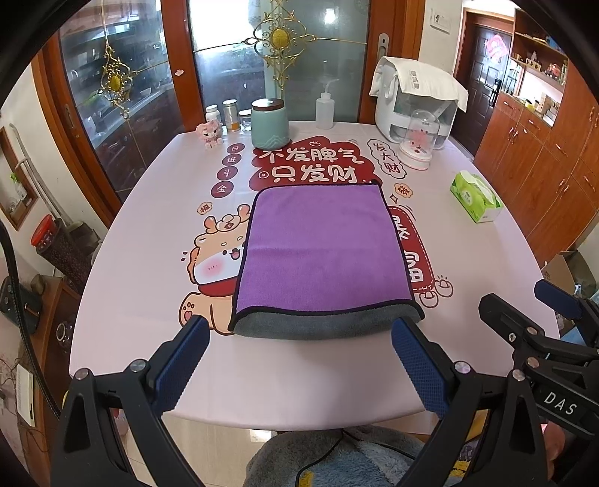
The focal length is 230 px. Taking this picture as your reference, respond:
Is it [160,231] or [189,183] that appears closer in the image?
[160,231]

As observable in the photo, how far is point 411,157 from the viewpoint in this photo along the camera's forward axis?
55.3cm

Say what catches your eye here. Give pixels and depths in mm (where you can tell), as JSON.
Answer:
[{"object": "teal canister", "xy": [269, 123], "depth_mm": 539}, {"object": "purple towel", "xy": [322, 247], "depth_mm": 405}, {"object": "squeeze bottle", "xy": [325, 108], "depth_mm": 645}, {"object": "pink printed table", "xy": [149, 232], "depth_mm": 436}, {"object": "white appliance", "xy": [414, 105]}, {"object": "pink toy", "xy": [210, 133], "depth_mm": 608}]

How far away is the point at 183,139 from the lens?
2.299 feet

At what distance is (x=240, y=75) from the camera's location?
61.1cm

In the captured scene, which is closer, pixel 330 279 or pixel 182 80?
pixel 330 279

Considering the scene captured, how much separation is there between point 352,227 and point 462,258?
253 millimetres

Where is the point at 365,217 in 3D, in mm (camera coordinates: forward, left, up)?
(448, -135, 73)

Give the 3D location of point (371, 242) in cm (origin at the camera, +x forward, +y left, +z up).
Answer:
(41.2, -13.6, 2.1)

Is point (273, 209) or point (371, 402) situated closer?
point (371, 402)

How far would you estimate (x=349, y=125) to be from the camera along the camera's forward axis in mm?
734

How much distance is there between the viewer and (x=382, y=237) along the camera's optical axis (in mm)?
420

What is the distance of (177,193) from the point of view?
0.510 m

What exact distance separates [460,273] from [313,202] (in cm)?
33.9

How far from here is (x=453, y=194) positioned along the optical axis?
0.519 metres

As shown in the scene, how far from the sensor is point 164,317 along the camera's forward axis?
0.327 meters

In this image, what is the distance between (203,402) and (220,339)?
101mm

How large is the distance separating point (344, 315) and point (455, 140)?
345.1cm
